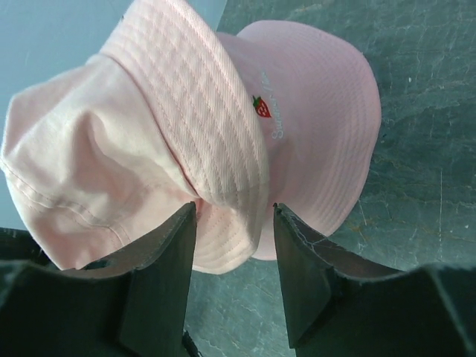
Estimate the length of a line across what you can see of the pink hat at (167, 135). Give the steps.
True span ≈ 25.2 cm
Endpoints: (5, 131), (375, 142)
Span in the image = √((375 − 5)² + (142 − 131)²) = 370 px
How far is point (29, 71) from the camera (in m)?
0.548
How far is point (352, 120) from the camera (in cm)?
23.9
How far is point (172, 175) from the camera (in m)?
0.158
